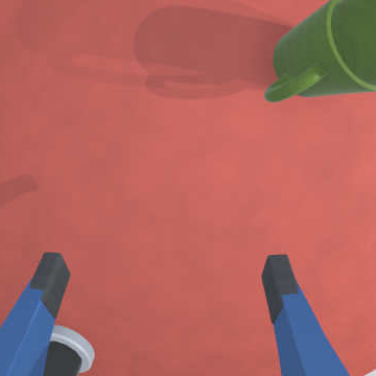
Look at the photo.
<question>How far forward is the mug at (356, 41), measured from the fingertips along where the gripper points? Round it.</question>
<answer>14cm</answer>
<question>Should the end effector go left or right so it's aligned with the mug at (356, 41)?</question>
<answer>Right</answer>
